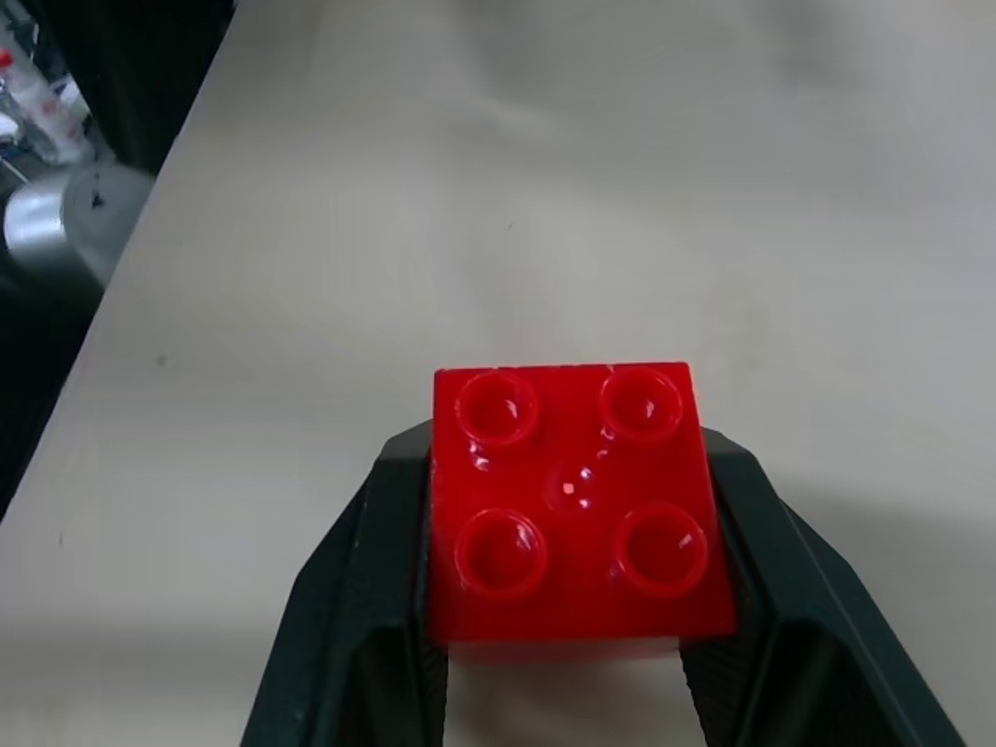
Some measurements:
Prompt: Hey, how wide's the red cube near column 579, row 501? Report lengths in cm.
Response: Around 3.2 cm.

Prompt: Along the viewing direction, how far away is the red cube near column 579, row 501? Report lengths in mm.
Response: Around 68 mm.

